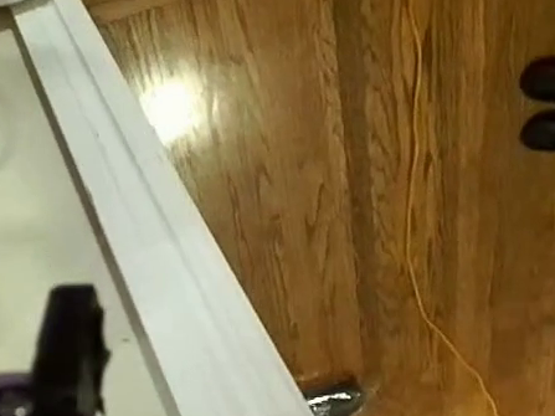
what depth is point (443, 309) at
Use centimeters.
I'd estimate 247.7 cm.
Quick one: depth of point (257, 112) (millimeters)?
Close to 1830 mm.
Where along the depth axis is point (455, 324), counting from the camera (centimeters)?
253.1 cm from the camera.
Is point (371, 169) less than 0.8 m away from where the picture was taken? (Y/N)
N.
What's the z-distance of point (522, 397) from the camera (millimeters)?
2916 mm.
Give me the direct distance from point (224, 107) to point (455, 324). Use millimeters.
They're about 1076 mm apart.
